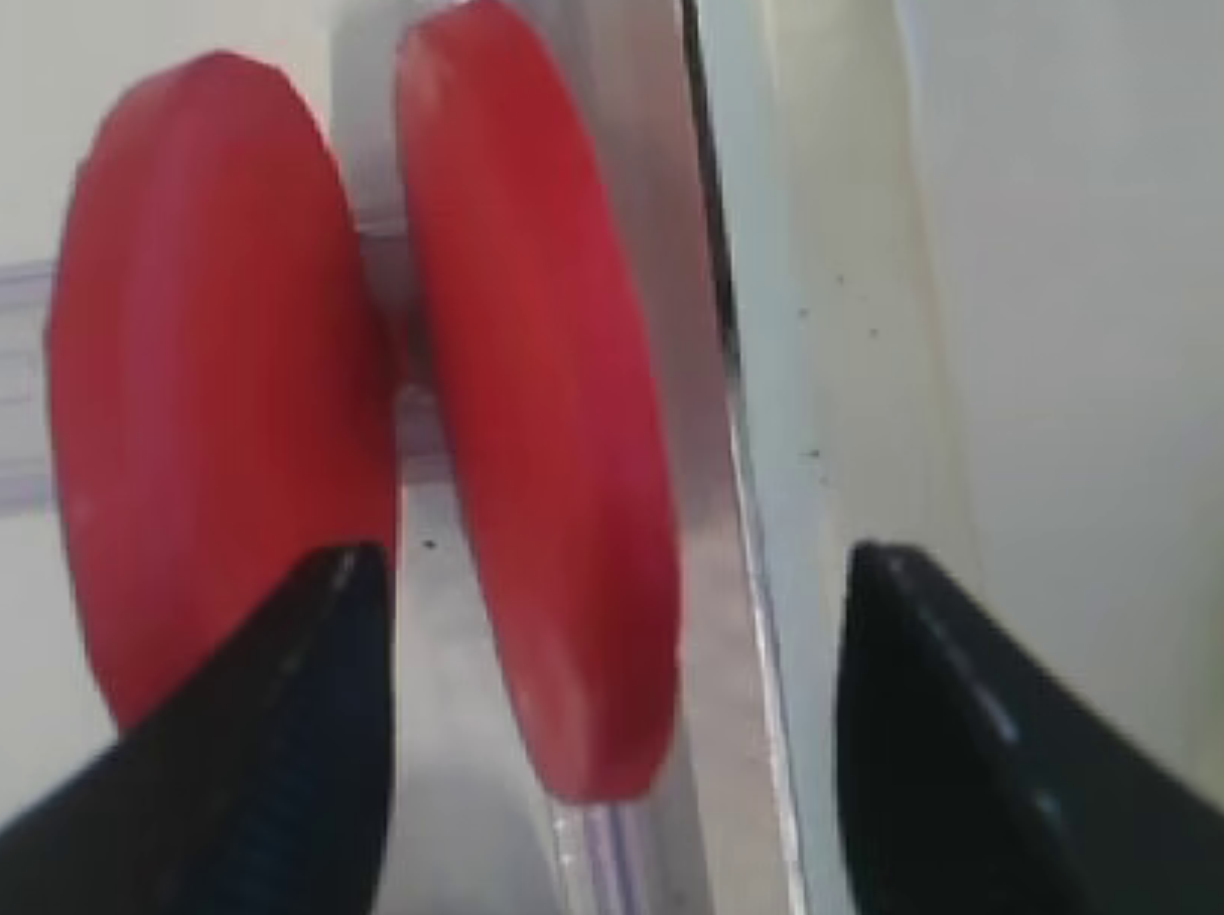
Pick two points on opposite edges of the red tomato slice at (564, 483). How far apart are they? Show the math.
Actual size ≈ 7.6 cm
Endpoints: (473, 5), (624, 797)
Size in the image = sqrt((624 - 473)^2 + (797 - 5)^2) = 806 px
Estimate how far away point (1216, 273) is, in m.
0.19
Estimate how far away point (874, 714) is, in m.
0.10
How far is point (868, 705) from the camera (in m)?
0.11
